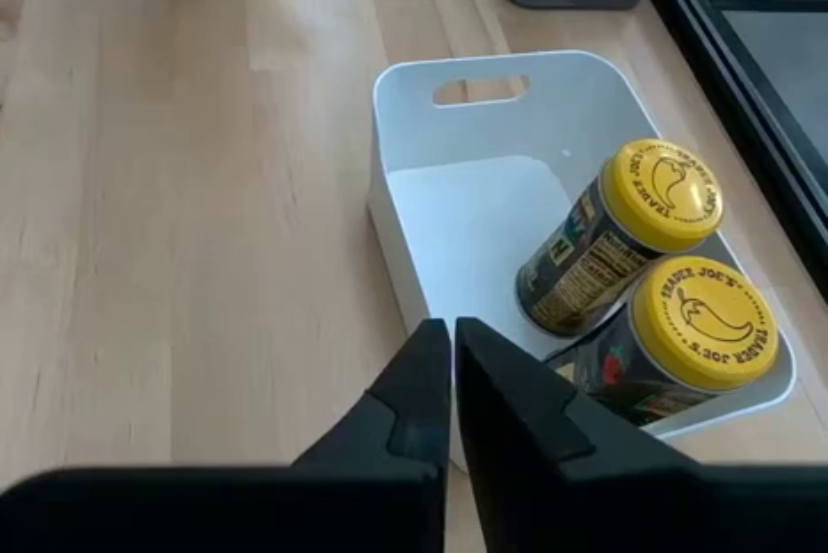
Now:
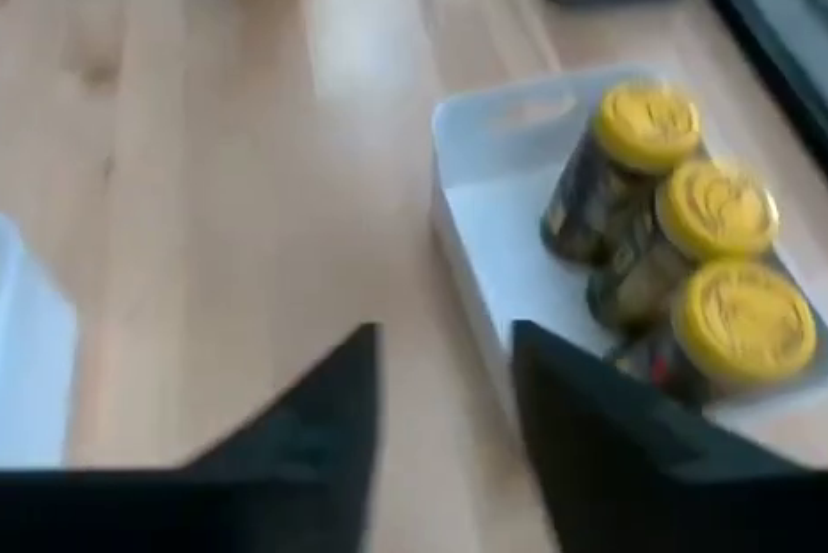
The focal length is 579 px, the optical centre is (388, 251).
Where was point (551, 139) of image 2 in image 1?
[502, 126]
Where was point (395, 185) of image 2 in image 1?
[329, 165]
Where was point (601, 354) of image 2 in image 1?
[539, 355]
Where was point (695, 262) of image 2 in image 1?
[652, 251]
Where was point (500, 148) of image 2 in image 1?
[446, 131]
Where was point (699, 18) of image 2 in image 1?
[649, 26]
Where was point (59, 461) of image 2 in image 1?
out of view
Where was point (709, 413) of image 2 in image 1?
[660, 423]
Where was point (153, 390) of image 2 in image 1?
[24, 379]
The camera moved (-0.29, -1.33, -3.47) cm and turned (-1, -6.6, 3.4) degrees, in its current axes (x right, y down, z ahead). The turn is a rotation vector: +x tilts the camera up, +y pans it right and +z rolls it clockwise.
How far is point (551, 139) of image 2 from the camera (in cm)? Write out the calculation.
Same point in image 1: (502, 126)
Lens distortion: small
Without the rotation = (502, 126) rotated by (1, 6.6, -3.4) degrees = (566, 103)
Parallax in y = 103 - 139 = -36 px
Pixels from centre = 103 - 251 = -148 px
Depth = (focal length * move down - pixels from centre * move ahead) / parallax = (579 * (-1.33) - (-148) * (-3.47)) / (-36) = (-770.07 - 513.56) / (-36) = -1283.63 / (-36) = 35.7 cm
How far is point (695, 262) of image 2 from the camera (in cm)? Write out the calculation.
Same point in image 1: (652, 251)
Lens distortion: small
Without the rotation = (652, 251) rotated by (1, 6.6, -3.4) degrees = (737, 222)
Parallax in x = 737 - 695 = 42 px
Pixels from centre = 737 - 388 = 349 px
Depth = (focal length * move right - pixels from centre * move ahead) / parallax = (579 * (-0.29) - 349 * (-3.47)) / 42 = (-167.91 - (-1211.03)) / 42 = 1043.12 / 42 = 24.8 cm
